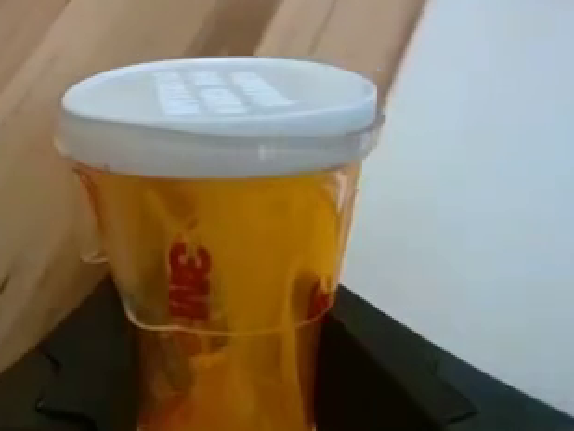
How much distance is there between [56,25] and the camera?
0.105 metres

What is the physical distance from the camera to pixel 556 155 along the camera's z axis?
0.478 ft

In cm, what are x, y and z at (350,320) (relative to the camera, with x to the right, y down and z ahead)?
(0.8, 1.5, 8.9)

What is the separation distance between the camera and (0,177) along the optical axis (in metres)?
0.096

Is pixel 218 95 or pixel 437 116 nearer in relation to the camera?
pixel 218 95

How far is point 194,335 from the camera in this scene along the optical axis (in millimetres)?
81

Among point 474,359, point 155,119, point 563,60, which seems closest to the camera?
point 155,119

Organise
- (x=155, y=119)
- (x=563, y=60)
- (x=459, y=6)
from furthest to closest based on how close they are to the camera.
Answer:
(x=459, y=6) → (x=563, y=60) → (x=155, y=119)

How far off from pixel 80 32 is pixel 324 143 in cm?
6.0

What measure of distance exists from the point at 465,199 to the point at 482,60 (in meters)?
0.050

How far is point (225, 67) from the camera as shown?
9.6 cm

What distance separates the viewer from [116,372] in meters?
0.073

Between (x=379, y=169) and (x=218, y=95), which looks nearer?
(x=218, y=95)

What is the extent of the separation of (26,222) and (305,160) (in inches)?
2.14

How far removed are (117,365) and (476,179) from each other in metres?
0.108

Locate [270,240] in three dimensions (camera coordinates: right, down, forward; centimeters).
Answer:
(-0.2, 0.3, 7.9)

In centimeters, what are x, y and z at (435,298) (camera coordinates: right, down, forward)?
(3.2, 1.8, 14.0)

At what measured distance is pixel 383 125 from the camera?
0.617 feet

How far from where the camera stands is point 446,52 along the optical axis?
0.192 m

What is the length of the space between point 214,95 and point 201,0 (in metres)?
0.063

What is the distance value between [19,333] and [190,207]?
4.8 centimetres

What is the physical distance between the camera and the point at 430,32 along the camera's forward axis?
20.4 centimetres

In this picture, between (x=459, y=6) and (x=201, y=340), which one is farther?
(x=459, y=6)
